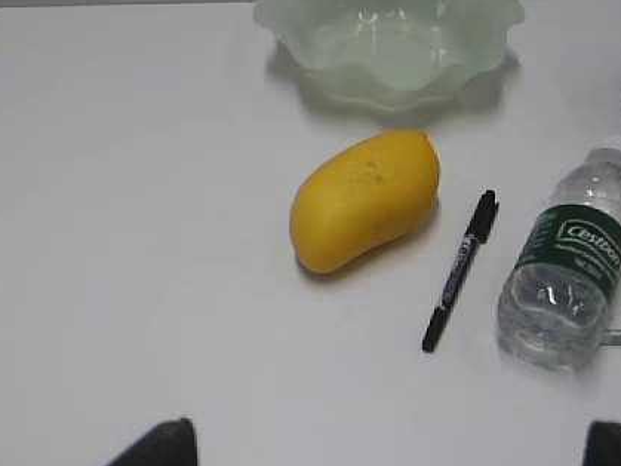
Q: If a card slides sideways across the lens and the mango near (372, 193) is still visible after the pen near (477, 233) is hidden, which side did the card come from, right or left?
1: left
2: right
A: 2
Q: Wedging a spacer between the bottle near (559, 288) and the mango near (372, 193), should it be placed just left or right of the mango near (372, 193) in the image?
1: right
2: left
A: 1
